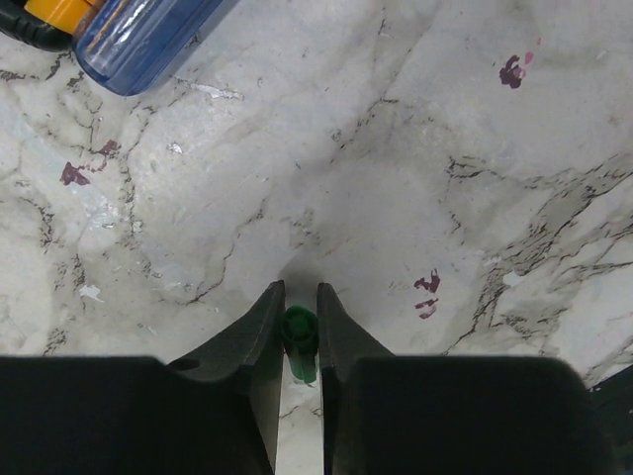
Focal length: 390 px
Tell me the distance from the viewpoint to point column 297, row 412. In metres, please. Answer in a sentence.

The z-distance from the camera to point column 297, row 412 is 0.175 metres.

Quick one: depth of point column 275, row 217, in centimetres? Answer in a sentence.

The distance from the camera to point column 275, row 217 is 14.2 centimetres.

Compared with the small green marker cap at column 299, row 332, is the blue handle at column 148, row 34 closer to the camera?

yes

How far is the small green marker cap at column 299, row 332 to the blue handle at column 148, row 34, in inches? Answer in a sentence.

As the crow flies, the small green marker cap at column 299, row 332 to the blue handle at column 148, row 34 is 3.9 inches.

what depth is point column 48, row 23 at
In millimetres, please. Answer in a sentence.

Point column 48, row 23 sits 104 millimetres from the camera.

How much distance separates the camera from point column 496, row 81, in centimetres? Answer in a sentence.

The camera sees point column 496, row 81 at a depth of 12.7 centimetres.

